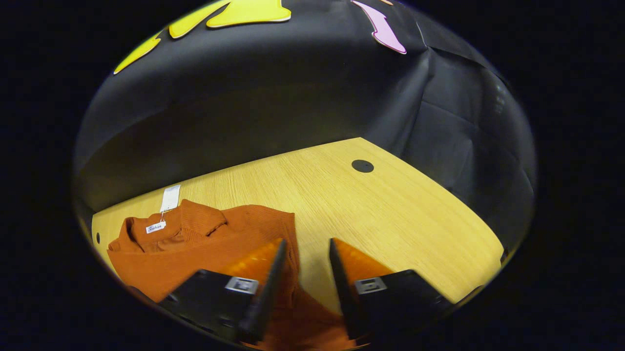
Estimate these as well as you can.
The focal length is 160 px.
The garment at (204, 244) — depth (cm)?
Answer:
17.1 centimeters
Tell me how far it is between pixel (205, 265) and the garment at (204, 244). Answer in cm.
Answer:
4.1 centimeters
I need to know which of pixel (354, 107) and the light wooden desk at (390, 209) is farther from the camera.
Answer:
pixel (354, 107)
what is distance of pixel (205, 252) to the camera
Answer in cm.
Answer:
16.0 centimeters
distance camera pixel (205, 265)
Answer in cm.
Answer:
14.1 centimeters
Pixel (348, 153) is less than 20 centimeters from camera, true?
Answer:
no
